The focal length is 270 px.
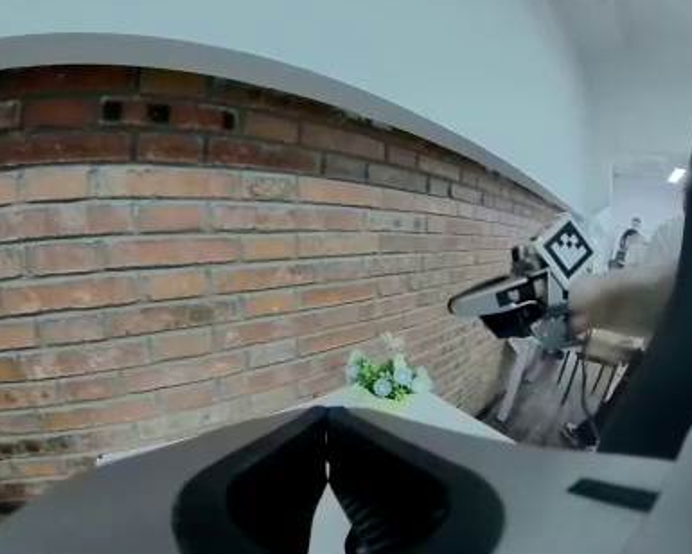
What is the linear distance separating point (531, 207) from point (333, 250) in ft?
4.572

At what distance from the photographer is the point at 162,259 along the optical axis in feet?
1.317

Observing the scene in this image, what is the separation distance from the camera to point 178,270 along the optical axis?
422 millimetres

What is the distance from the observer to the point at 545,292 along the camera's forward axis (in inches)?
11.60

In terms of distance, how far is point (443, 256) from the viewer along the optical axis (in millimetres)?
904

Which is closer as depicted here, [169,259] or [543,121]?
[169,259]

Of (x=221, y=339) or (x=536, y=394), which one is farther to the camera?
(x=536, y=394)

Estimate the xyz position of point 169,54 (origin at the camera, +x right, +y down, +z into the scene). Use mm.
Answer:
(-231, -306, 261)

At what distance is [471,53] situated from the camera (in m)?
0.597

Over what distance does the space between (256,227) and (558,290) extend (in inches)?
19.16

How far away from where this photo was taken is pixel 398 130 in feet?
2.189

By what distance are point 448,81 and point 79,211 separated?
31.11 inches

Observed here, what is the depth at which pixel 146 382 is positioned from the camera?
1.350 feet

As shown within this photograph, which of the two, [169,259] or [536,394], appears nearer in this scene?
[169,259]

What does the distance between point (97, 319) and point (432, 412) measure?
2.465ft

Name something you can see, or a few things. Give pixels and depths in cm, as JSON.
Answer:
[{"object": "brick wall", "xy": [97, 250], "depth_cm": 33.1}]

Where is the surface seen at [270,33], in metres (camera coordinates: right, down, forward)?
(-0.098, -0.347, 0.297)

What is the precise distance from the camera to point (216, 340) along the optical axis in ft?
1.598
